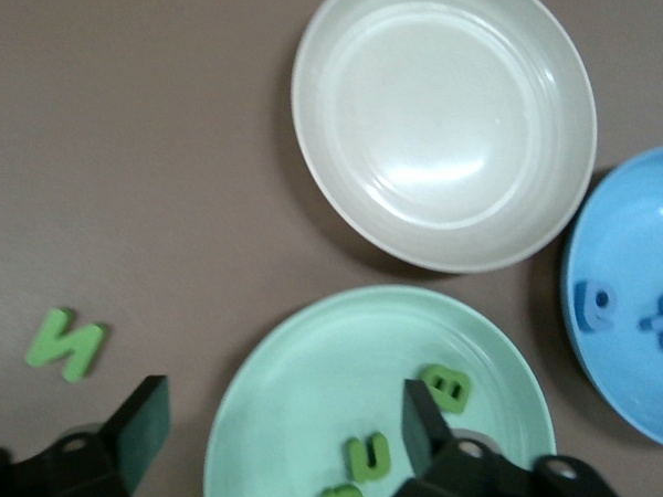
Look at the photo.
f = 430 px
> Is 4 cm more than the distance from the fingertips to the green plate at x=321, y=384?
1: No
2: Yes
1: No
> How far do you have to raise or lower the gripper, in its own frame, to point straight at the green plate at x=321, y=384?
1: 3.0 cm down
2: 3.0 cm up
1: 3.0 cm down
